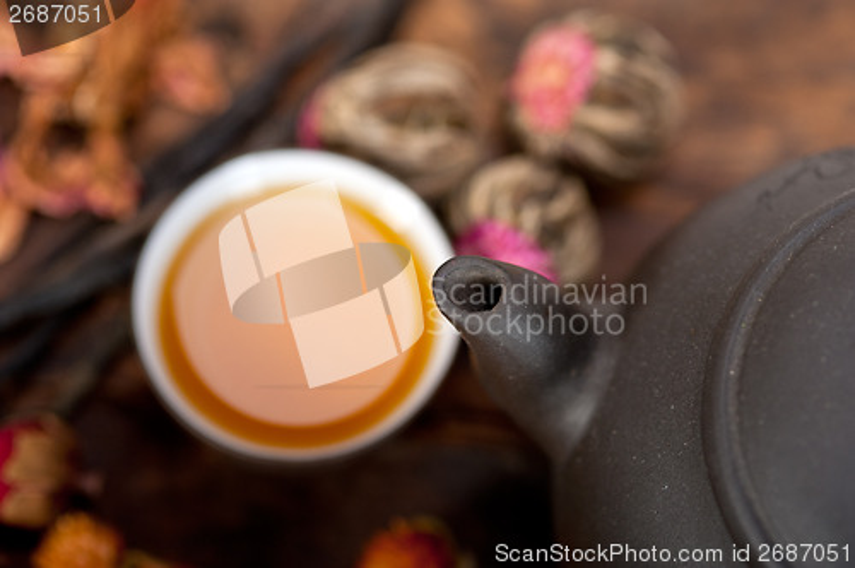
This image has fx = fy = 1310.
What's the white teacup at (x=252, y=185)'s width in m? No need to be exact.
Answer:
0.06
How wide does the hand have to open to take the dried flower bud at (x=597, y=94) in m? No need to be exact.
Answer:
0.03
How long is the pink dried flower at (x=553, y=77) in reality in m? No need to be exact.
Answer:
0.02
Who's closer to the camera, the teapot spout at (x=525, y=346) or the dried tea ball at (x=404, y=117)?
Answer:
teapot spout
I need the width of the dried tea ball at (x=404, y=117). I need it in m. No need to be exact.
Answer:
0.03
